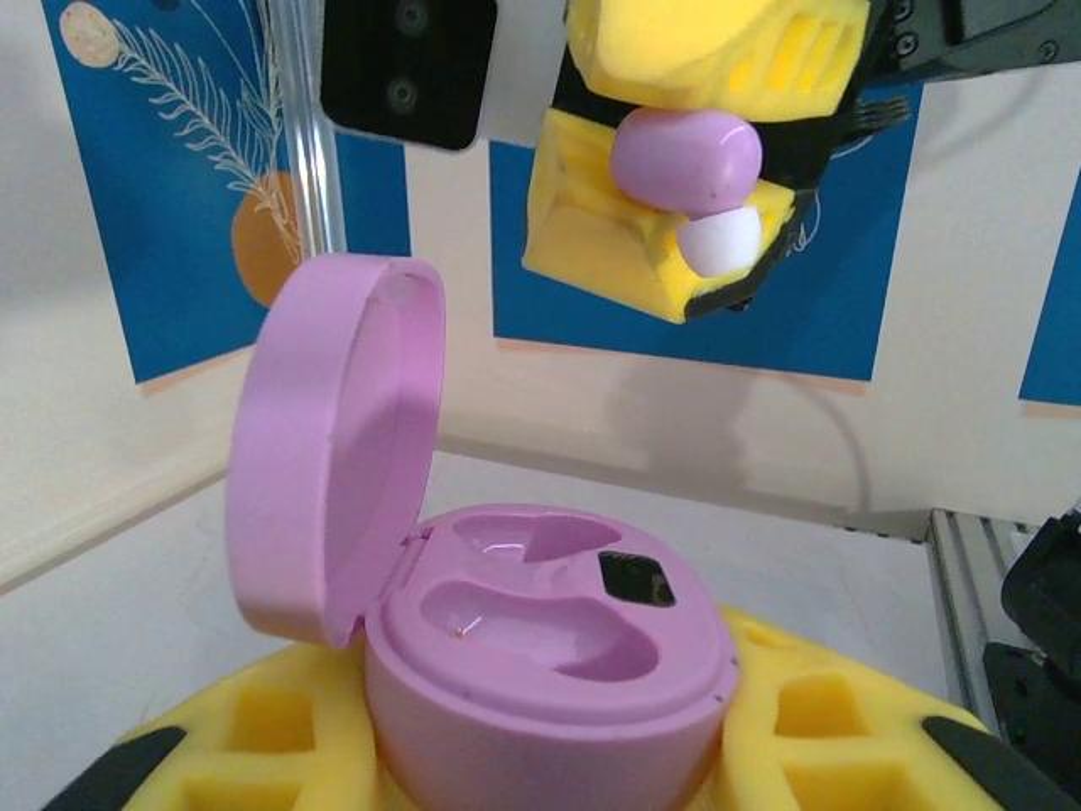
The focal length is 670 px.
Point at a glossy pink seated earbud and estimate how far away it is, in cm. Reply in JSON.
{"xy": [693, 164], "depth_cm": 8.8}
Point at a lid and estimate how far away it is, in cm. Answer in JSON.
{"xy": [301, 485], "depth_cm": 5.7}
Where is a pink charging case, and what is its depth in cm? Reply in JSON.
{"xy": [610, 668], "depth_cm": 6.8}
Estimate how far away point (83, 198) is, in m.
0.585
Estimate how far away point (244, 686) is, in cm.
7.0
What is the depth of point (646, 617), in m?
0.071
